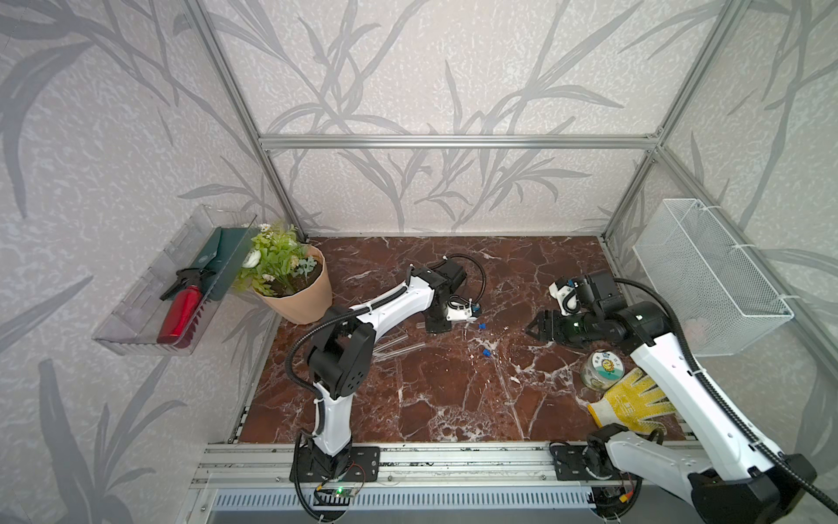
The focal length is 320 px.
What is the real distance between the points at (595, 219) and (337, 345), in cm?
106.4
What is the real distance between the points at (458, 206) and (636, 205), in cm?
61.2
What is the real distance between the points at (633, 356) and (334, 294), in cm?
85.6
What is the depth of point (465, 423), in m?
0.810
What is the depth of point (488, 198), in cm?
115.4
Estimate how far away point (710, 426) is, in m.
0.412
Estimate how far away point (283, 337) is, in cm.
96.3
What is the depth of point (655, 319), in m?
0.497
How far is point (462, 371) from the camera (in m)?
0.895
